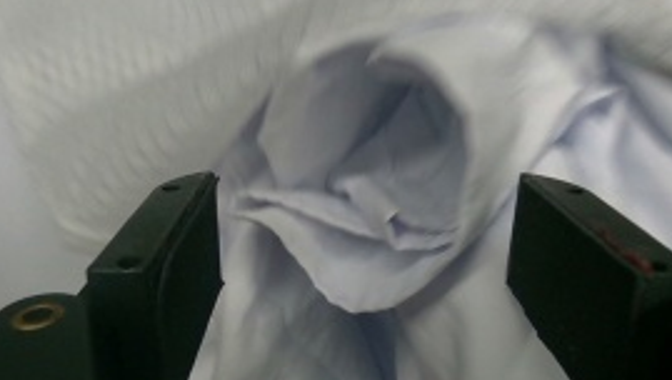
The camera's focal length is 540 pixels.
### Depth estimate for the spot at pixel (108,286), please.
6.8 centimetres

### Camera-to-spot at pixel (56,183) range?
22.1 centimetres

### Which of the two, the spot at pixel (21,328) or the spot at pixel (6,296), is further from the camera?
the spot at pixel (6,296)

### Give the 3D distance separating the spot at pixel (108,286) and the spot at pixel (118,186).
15.8 centimetres

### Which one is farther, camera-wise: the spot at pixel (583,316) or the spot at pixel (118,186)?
the spot at pixel (118,186)

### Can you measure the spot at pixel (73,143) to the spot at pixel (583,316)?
21.0 centimetres

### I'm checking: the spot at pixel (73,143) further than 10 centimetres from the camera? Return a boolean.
true

